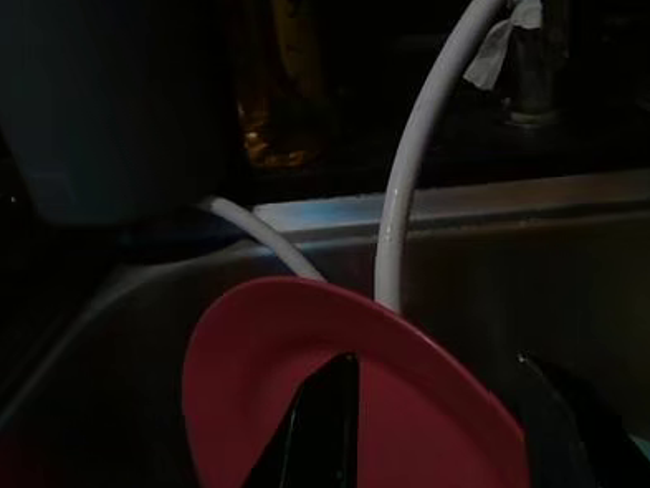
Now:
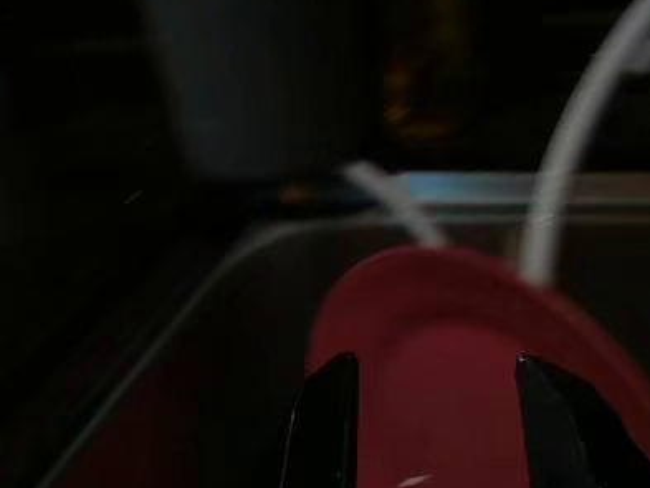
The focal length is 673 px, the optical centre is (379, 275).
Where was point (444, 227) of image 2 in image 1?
[307, 254]
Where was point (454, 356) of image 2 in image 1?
hidden
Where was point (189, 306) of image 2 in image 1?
[50, 362]
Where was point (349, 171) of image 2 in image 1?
[212, 206]
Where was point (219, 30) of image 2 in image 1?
[55, 76]
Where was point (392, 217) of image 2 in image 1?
[263, 249]
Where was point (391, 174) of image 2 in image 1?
[249, 207]
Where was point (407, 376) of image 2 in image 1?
[281, 406]
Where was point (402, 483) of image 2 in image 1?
out of view
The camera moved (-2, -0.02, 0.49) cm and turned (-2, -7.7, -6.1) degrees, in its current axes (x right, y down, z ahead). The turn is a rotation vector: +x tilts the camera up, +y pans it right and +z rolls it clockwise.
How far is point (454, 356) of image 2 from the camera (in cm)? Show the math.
In image 1: hidden, so can't triangulate
Depth by eye ~ 26.6 cm
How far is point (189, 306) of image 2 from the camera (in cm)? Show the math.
In image 1: (50, 362)
Lens distortion: small
With the camera's turn undone = (50, 362) rotated by (2, 7.7, 6.1) degrees = (151, 305)
Parallax in x = 151 - 189 = -38 px
Pixels from centre = 151 - 379 = -228 px
Depth = (focal length * move right - pixels from centre * move ahead) / parallax = (673 * (-2) - (-228) * 0.49) / (-38) = (-1346 - (-111.72)) / (-38) = -1234.28 / (-38) = 32.5 cm
